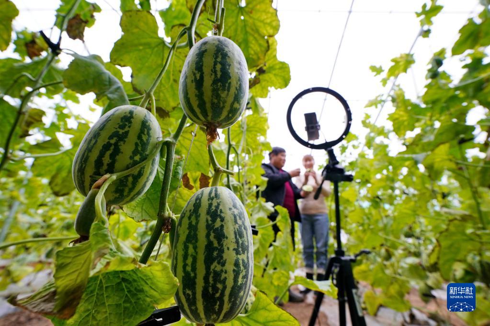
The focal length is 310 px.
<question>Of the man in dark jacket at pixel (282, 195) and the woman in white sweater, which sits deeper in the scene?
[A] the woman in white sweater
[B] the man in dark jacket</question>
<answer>[A] the woman in white sweater</answer>
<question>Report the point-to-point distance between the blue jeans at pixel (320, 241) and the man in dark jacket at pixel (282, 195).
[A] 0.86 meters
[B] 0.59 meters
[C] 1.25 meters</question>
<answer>[A] 0.86 meters</answer>
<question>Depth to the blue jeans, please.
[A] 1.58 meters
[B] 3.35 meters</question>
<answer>[B] 3.35 meters</answer>
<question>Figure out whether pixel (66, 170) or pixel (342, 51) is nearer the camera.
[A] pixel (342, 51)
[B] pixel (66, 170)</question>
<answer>[B] pixel (66, 170)</answer>
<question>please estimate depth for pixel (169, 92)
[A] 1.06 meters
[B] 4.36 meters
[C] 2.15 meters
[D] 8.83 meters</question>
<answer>[A] 1.06 meters</answer>
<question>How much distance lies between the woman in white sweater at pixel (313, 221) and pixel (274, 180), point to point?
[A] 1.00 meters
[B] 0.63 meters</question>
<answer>[A] 1.00 meters</answer>
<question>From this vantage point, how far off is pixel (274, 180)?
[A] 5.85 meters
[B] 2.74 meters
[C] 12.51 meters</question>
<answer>[B] 2.74 meters</answer>
